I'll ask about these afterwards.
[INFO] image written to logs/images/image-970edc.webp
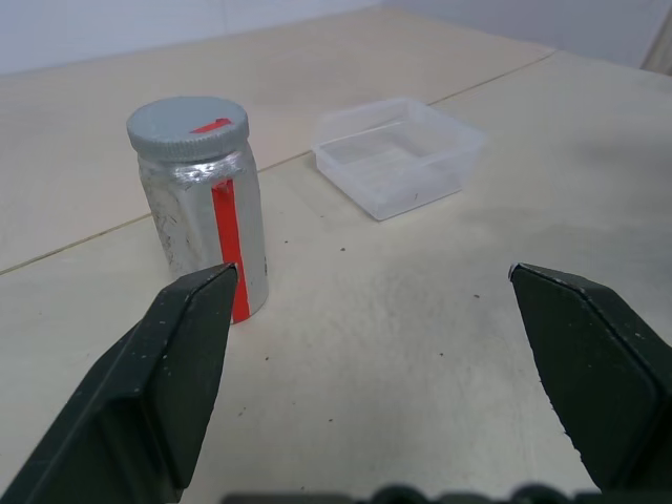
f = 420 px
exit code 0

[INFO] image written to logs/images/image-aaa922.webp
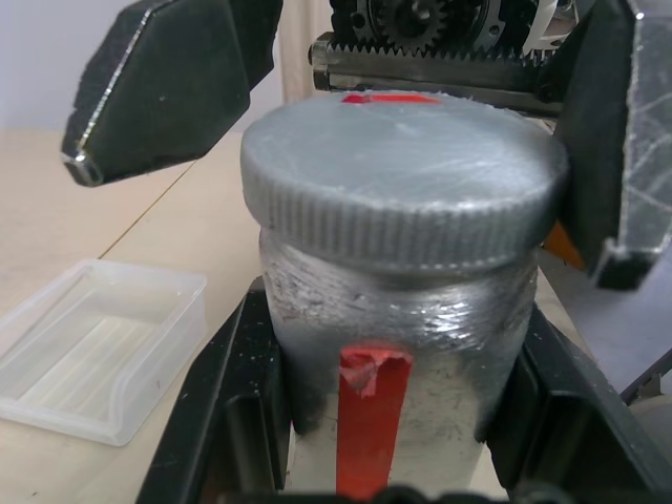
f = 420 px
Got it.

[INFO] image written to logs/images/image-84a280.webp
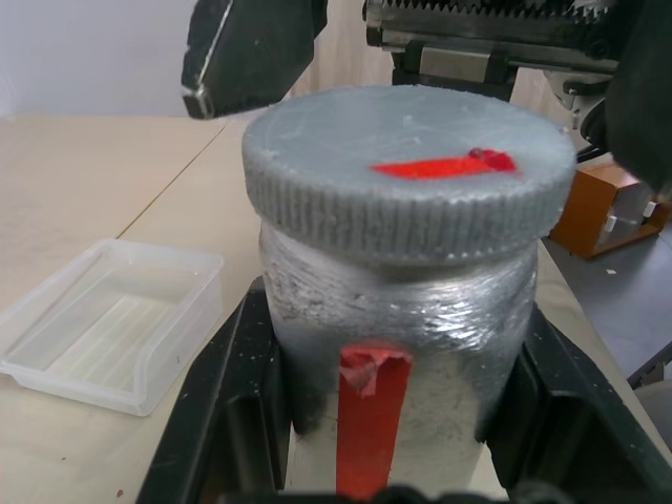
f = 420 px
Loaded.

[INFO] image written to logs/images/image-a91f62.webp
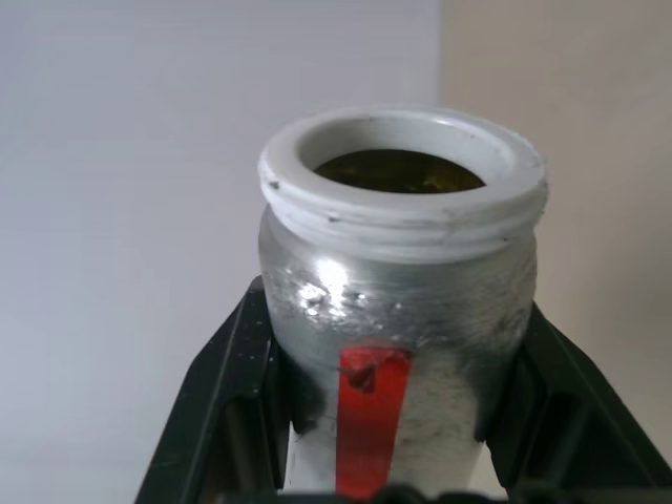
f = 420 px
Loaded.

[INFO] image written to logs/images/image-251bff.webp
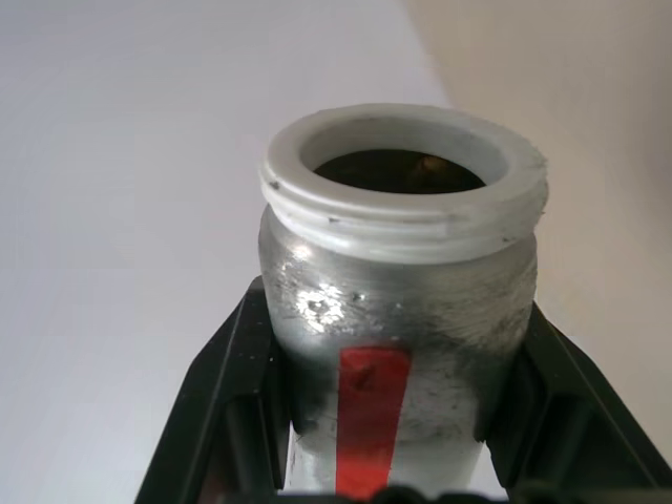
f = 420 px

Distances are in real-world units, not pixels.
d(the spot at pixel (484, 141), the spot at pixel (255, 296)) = 1.8 inches
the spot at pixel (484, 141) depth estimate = 2.5 inches
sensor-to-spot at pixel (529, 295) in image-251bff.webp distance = 2.5 inches
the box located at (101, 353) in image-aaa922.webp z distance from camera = 10.4 inches
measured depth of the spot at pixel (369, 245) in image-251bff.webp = 2.1 inches
